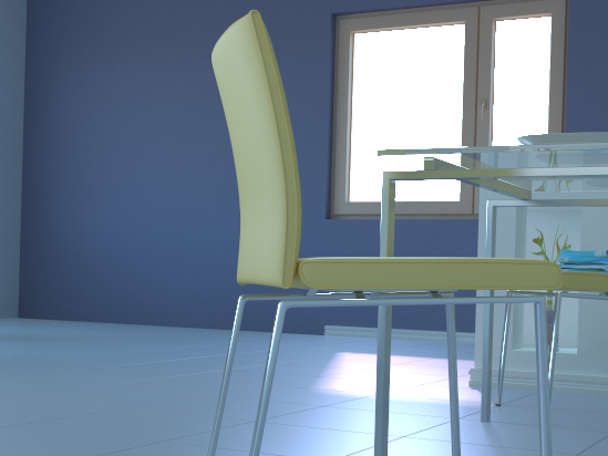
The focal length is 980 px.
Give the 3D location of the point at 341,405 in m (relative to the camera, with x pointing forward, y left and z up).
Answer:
(2.66, -0.10, -0.49)

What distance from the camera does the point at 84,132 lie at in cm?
701

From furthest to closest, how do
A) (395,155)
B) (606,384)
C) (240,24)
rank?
(606,384), (395,155), (240,24)

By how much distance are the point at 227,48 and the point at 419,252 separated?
439 cm

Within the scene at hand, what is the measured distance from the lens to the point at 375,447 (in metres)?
1.85

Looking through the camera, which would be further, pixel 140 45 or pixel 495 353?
pixel 140 45

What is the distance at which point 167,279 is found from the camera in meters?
6.59

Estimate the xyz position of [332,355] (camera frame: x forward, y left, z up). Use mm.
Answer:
(4409, -130, -578)

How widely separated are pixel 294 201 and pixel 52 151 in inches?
240

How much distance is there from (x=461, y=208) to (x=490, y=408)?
332 cm

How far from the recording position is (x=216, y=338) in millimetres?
5475

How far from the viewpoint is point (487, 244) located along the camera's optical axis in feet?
7.95

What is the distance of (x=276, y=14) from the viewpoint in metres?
6.30

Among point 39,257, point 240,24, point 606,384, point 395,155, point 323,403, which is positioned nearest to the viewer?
point 240,24

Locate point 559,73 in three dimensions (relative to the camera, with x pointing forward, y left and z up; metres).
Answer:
(5.43, -1.42, 0.86)

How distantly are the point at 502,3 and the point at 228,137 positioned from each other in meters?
1.93

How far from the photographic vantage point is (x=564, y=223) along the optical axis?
11.4ft

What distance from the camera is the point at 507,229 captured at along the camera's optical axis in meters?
3.21

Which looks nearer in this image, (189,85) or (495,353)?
(495,353)

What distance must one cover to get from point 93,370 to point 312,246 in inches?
107

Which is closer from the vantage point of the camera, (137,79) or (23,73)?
(137,79)

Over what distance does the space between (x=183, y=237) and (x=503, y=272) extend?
528 cm

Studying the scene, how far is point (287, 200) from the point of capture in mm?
1329
